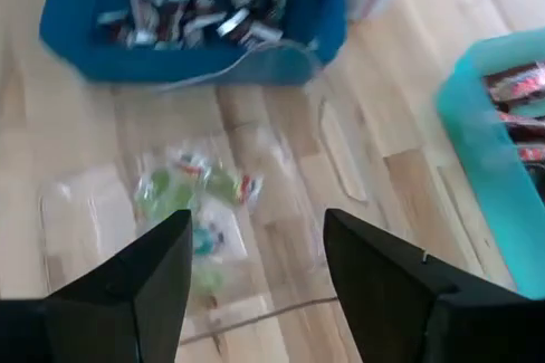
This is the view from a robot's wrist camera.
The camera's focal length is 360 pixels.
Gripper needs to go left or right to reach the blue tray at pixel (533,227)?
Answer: right
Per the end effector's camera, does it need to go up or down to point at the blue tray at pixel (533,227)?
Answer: down
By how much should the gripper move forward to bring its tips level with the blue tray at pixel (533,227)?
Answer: 13.2 cm
